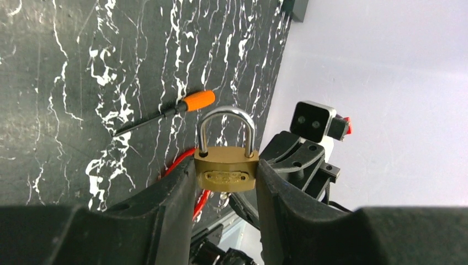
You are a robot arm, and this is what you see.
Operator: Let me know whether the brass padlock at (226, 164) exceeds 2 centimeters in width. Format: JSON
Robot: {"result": true}
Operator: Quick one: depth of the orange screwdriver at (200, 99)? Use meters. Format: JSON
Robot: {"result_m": 0.40}
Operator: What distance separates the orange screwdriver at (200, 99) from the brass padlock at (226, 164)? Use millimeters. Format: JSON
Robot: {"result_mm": 283}
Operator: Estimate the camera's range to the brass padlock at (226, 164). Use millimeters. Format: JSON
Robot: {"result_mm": 128}
